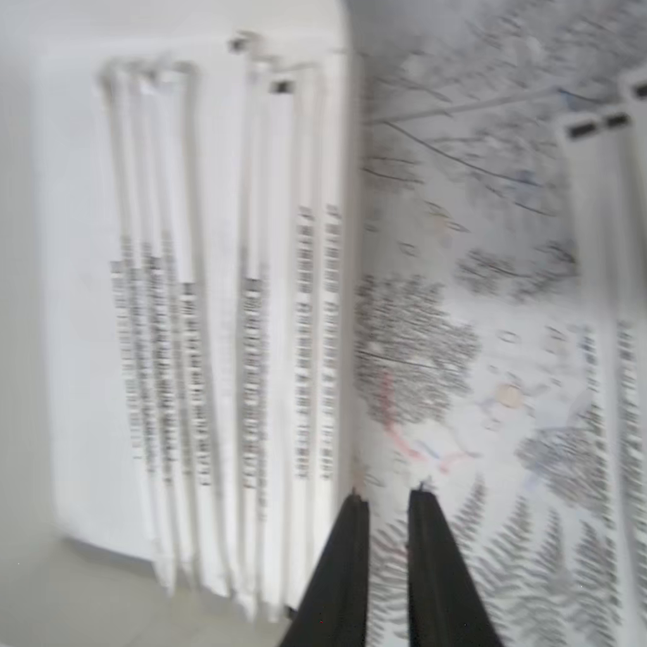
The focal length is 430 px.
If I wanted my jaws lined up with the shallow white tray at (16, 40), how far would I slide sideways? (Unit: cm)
16.1 cm to the left or so.
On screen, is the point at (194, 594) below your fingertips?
Yes.
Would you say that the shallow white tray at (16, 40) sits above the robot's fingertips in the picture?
Yes.
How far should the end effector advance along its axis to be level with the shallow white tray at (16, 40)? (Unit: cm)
Approximately 14.0 cm.
